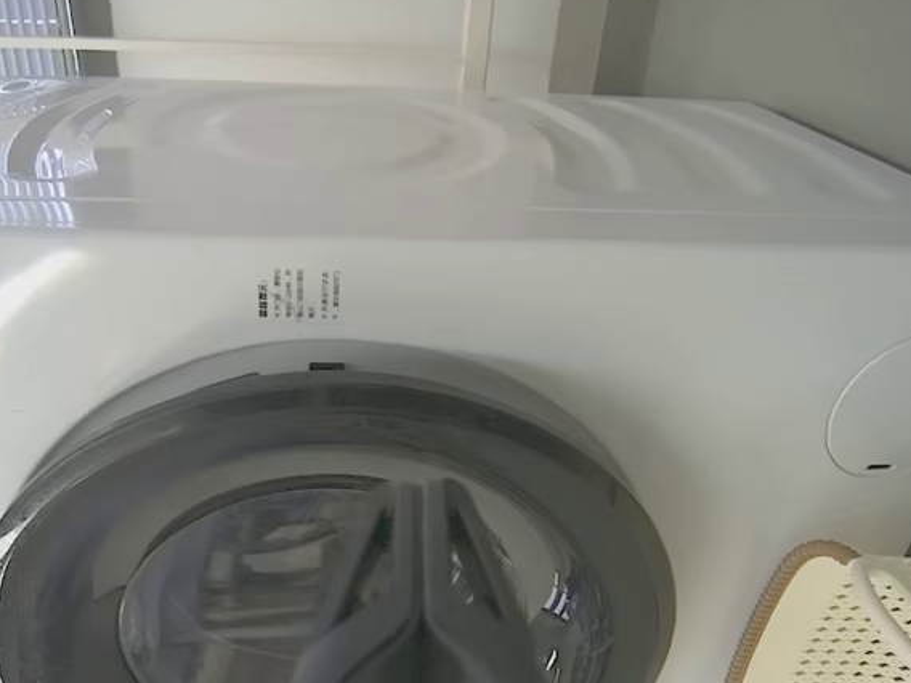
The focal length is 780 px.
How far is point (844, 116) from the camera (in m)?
0.64
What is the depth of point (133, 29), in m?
1.05
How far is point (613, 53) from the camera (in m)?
0.96
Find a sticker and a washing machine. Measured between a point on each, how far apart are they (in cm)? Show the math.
Sticker: pixel (300, 297), depth ≈ 41.3 cm
Washing machine: pixel (114, 313), depth ≈ 41.2 cm
Gap across the image ≈ 9.9 cm
Depth gap = 41.3 - 41.2 = 0.1 cm
Straight-line distance = √(gap across the image² + depth gap²) = √(9.9² + 0.1²) = 9.9 cm
